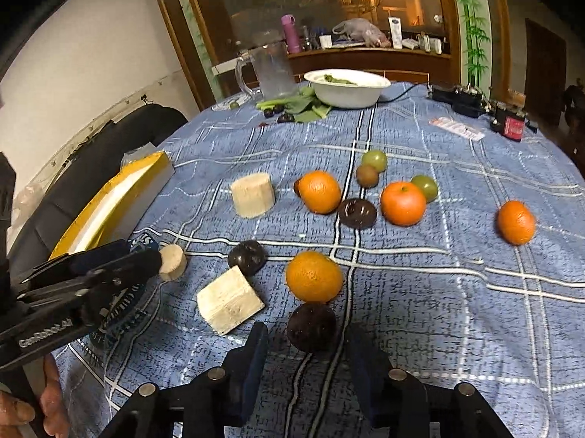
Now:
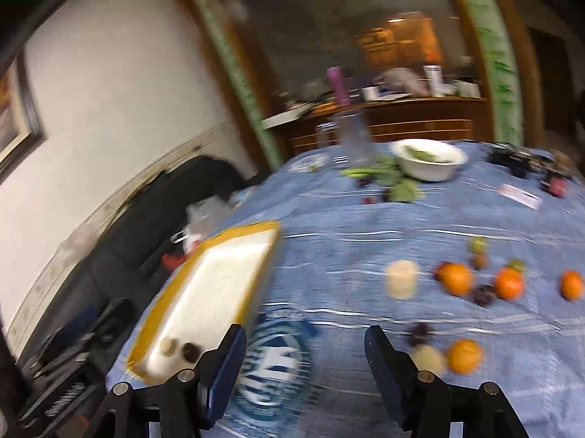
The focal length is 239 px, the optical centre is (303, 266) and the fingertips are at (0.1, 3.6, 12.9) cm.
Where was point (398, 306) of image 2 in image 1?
[241, 226]
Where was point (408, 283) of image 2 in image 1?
[252, 197]
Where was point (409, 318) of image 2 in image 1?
[247, 238]
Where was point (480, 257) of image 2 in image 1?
[369, 173]
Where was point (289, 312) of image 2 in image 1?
[144, 236]
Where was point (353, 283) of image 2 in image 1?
[207, 203]
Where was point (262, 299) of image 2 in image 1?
[133, 227]
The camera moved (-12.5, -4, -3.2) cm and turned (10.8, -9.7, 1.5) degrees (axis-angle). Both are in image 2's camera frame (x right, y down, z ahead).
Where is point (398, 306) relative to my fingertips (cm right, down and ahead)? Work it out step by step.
In image 1: (241, 226)
Lens distortion: too large to triangulate
Depth ~ 24.4 cm
Right of the camera ~ 10.3 cm
Down from the camera ~ 4.5 cm
Offset = (right, down, depth) - fingertips = (10.3, 4.5, 24.4) - (0.1, 3.6, 12.9) = (10.2, 0.9, 11.5) cm
If I closed now, would that point be between the fingertips? no
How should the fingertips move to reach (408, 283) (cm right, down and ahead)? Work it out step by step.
In image 1: (252, 197)
Lens distortion: too large to triangulate
Depth ~ 24.2 cm
Right of the camera ~ 11.3 cm
Down from the camera ~ 1.9 cm
Offset = (right, down, depth) - fingertips = (11.3, 1.9, 24.2) - (0.1, 3.6, 12.9) = (11.2, -1.7, 11.3) cm
If I closed now, would that point be between the fingertips? no
